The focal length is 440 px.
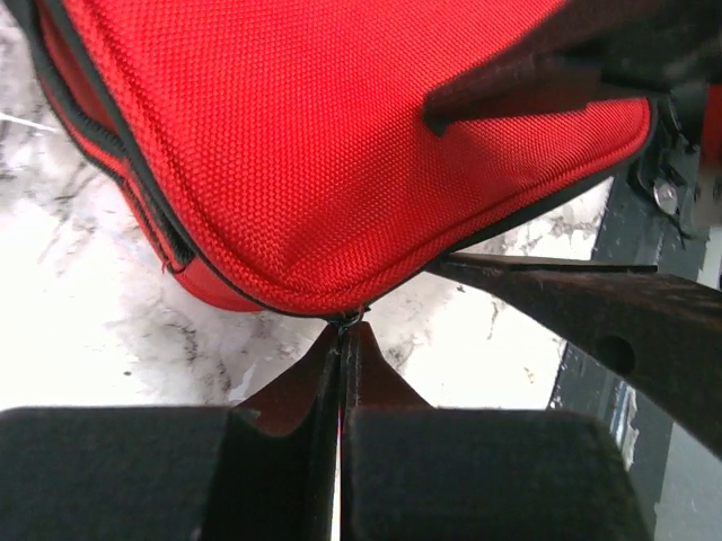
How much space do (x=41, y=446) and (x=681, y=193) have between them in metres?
0.45

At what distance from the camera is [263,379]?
0.19m

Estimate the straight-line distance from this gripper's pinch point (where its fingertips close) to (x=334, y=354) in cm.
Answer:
3.9

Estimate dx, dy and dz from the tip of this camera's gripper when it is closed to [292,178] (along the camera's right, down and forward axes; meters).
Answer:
(-0.012, -0.045, -0.031)

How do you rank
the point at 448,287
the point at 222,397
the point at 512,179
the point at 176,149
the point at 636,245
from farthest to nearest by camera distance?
the point at 636,245 → the point at 448,287 → the point at 222,397 → the point at 512,179 → the point at 176,149

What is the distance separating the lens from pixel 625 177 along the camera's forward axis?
13.60 inches

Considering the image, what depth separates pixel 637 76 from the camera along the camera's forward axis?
3.75 inches

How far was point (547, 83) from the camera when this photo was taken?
106 mm

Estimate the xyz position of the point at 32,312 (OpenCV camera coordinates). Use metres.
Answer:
(-0.118, 0.013, 0.156)

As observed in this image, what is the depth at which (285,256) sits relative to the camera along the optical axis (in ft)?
0.38

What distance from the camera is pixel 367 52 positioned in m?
0.14

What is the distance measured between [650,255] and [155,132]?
0.37 m

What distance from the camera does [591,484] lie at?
0.03 metres

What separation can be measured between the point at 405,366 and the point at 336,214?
4.93 inches

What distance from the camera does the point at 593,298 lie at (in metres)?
0.09

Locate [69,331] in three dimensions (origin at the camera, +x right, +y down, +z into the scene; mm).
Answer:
(-108, 20, 160)

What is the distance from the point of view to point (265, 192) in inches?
4.48

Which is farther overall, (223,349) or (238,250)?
(223,349)

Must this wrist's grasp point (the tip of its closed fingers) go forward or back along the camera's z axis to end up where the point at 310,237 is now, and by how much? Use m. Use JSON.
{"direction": "back", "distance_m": 0.030}

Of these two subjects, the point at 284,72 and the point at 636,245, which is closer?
the point at 284,72

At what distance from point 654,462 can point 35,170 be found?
403mm

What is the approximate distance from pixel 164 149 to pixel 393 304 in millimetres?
146

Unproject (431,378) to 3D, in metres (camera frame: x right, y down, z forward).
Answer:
(0.035, 0.054, 0.234)

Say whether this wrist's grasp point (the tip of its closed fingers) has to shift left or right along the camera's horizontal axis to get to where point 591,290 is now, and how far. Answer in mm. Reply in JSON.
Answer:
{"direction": "right", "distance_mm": 54}

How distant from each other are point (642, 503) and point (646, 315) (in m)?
0.30

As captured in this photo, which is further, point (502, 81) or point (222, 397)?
point (222, 397)

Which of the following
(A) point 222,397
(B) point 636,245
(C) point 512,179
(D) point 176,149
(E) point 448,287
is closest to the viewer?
(D) point 176,149
